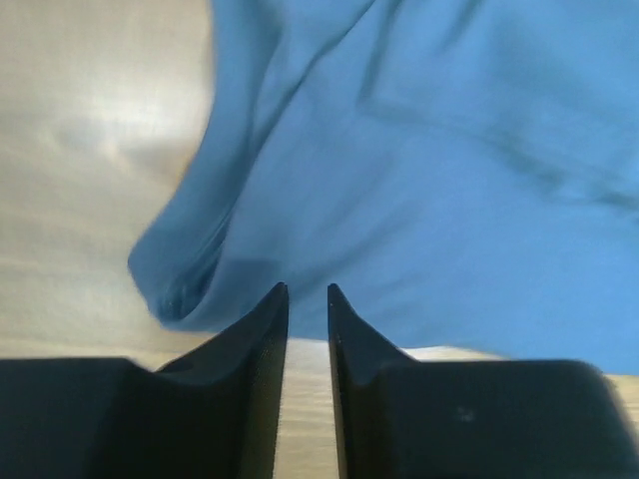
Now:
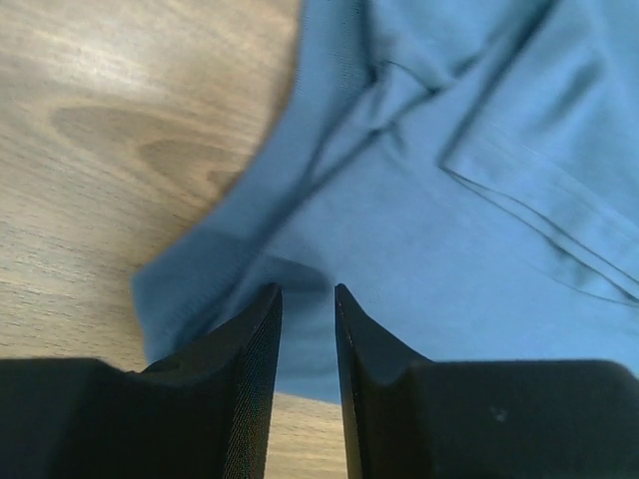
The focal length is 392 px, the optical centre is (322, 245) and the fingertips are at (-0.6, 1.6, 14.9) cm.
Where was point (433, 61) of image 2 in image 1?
[327, 12]
